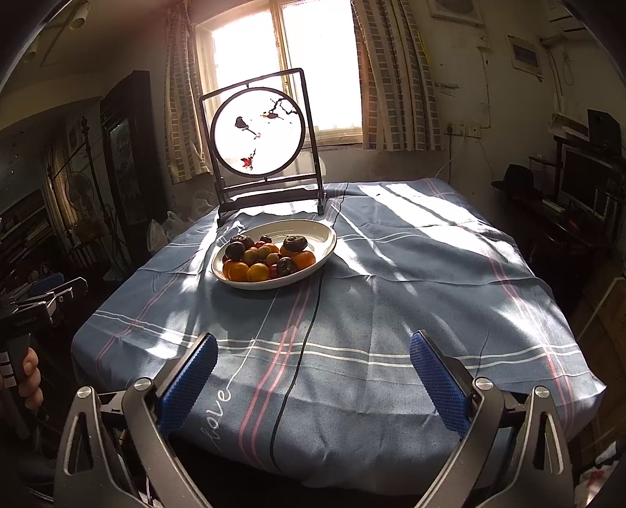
Q: How far off is the point at 228,212 from whoever took this picture? Use a full sentence.
A: The camera sees the point at 228,212 at a depth of 813 mm.
Q: From where this photo was taken, how far away is the point at 354,105? Use a full sentence.
A: As far as I can tell, the point at 354,105 is 1164 mm from the camera.
Q: What's the z-distance of the point at 402,219 from the camera? Use a full sentence.
A: Relative to the camera, the point at 402,219 sits at a depth of 579 mm.
Q: please estimate depth for the point at 237,239
Use a full sentence.
A: Along the camera's viewing axis, the point at 237,239 is 461 mm out.
Q: please estimate depth for the point at 297,151
Use a full sentence.
A: The point at 297,151 lies at roughly 690 mm from the camera.
Q: Which would the camera see as farther away: the point at 242,175 or the point at 503,304? Use a full sentence.
A: Between the point at 242,175 and the point at 503,304, the more distant from the lens is the point at 242,175.
